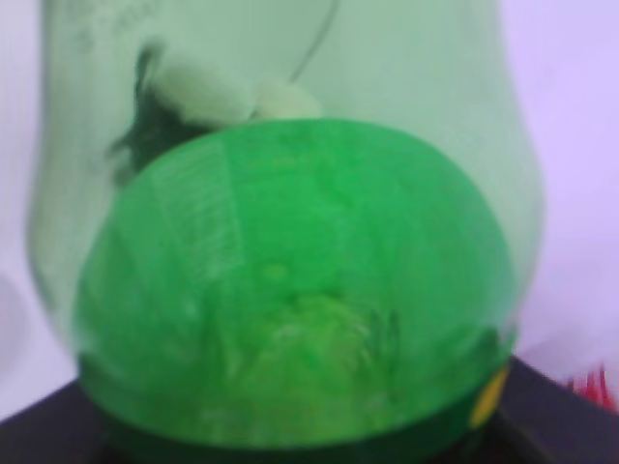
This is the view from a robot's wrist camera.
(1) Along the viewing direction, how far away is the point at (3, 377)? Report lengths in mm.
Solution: 235 millimetres
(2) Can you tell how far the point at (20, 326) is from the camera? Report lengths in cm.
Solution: 25.2 centimetres
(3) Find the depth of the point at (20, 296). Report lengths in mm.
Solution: 260 millimetres
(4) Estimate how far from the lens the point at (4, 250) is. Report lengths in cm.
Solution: 26.7 centimetres
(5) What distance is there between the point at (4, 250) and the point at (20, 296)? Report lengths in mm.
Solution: 28 millimetres
